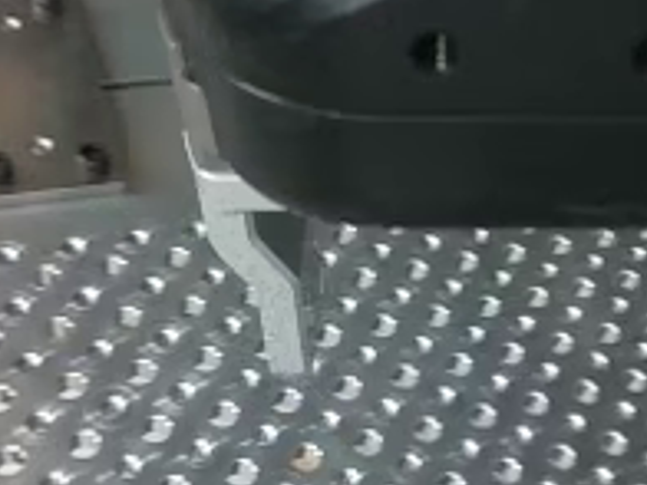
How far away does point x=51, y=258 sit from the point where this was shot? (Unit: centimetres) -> 32.9 centimetres.
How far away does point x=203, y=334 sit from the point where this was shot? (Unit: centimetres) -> 32.0 centimetres.
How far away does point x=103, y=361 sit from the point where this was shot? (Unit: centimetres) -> 30.9 centimetres.
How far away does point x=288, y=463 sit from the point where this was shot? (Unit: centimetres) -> 29.7 centimetres.
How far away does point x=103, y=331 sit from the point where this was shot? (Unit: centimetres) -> 31.5 centimetres.
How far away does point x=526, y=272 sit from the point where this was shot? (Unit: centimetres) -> 35.9 centimetres.
